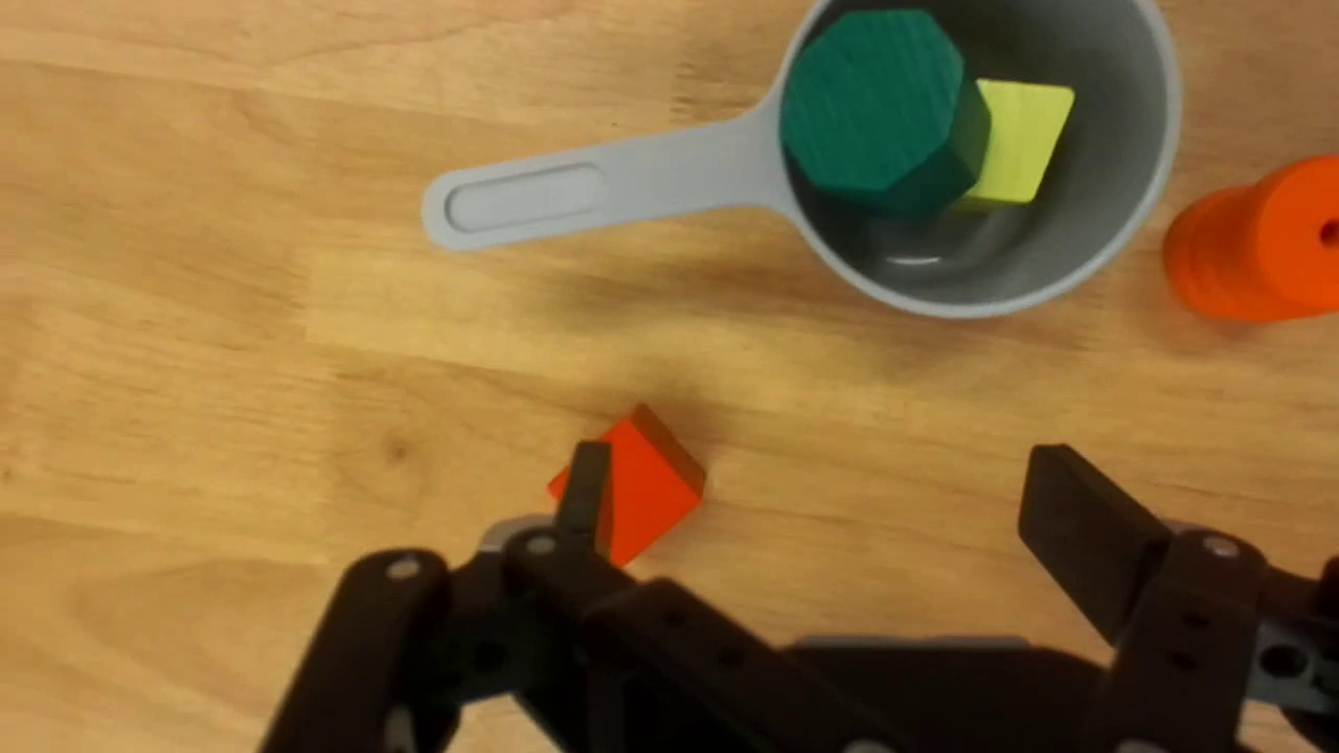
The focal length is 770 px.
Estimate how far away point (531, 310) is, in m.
0.242
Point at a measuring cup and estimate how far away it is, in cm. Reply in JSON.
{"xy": [1088, 209], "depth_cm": 18.5}
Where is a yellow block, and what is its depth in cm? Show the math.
Pixel: (1023, 135)
Edge pixels: (1010, 204), (1027, 83)
Apparent size = sqrt((1027 - 1010)**2 + (204 - 83)**2) = 122 px
Real size ~ 2.8 cm
Distance from the camera = focal length * real size / apparent size = 770 * 2.8 / 122 = 17.7 cm
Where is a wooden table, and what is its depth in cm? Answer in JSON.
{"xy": [157, 365], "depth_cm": 25.7}
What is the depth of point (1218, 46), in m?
0.213
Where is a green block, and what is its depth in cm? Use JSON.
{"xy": [872, 98], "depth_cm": 15.8}
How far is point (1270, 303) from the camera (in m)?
0.190
